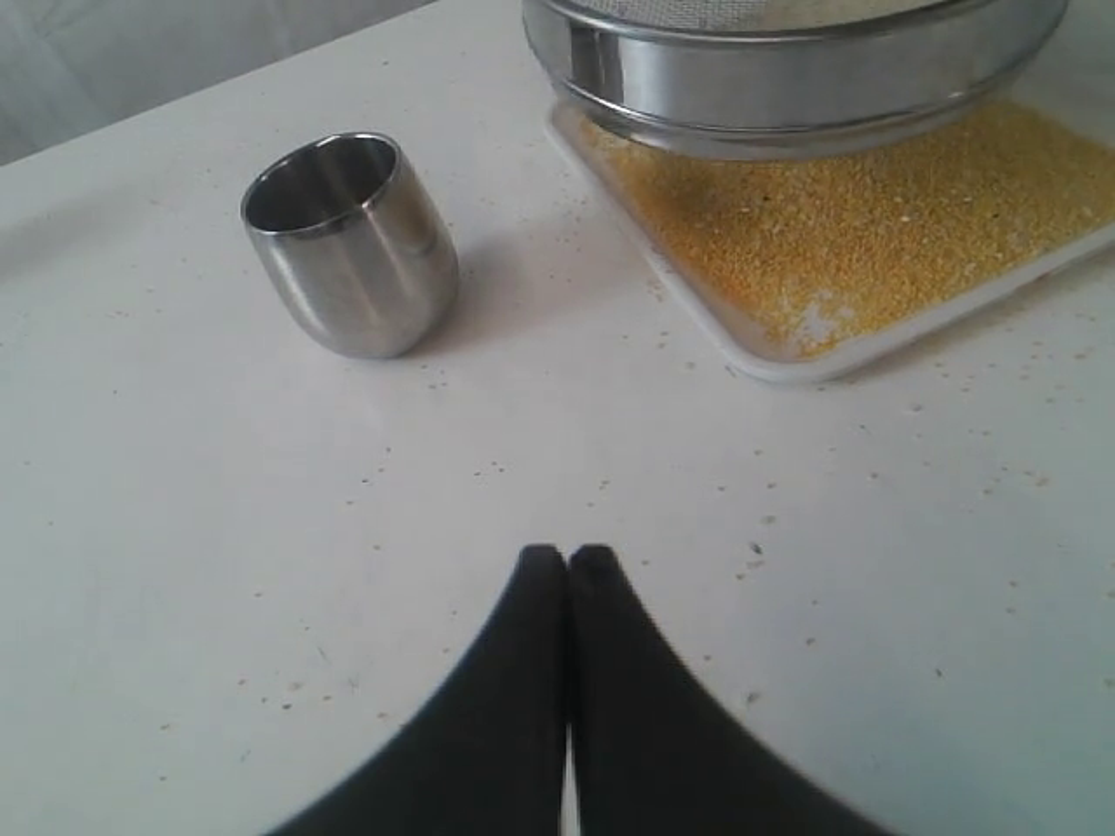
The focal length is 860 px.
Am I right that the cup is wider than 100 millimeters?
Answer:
No.
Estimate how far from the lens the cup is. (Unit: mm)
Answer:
About 320 millimeters.
